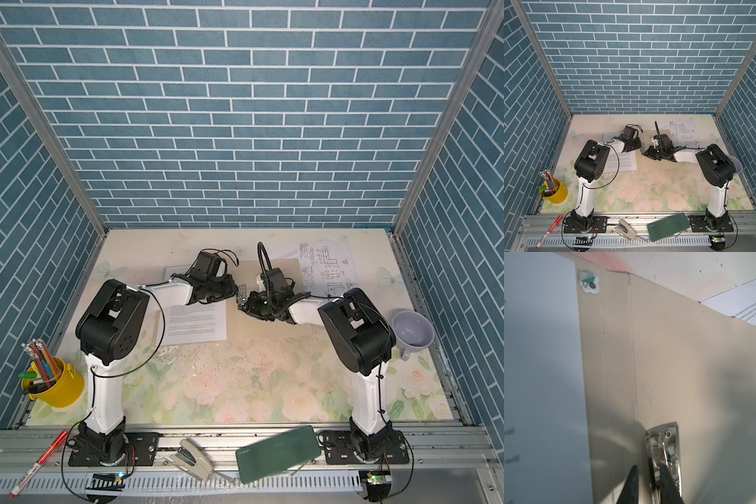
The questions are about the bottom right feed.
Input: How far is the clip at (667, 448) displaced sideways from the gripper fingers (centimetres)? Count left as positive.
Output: -1.6
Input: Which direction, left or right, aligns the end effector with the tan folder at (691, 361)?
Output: right
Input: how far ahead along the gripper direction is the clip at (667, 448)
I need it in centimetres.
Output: 1.8
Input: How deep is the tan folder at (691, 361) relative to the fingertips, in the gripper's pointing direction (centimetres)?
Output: 6.6
